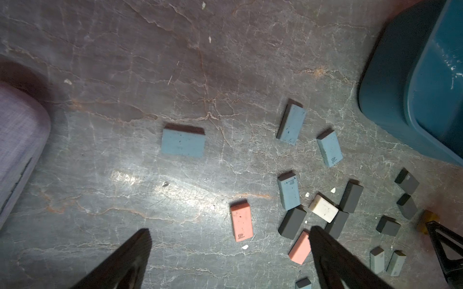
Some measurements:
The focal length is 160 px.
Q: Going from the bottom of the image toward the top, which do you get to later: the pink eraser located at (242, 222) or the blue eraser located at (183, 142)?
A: the blue eraser
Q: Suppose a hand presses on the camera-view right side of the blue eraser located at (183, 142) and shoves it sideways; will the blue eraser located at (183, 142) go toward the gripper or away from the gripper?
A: away from the gripper
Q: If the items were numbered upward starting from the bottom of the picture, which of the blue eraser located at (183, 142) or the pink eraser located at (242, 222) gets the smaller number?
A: the pink eraser
